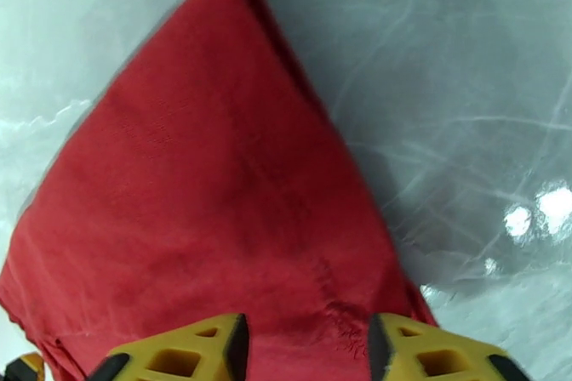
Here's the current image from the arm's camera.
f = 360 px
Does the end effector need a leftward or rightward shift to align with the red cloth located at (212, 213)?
Going by the photo, left.

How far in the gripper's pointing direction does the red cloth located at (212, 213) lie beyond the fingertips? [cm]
2.8 centimetres or so.

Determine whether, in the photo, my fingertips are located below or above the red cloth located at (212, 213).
In the photo, the fingertips are below the red cloth located at (212, 213).

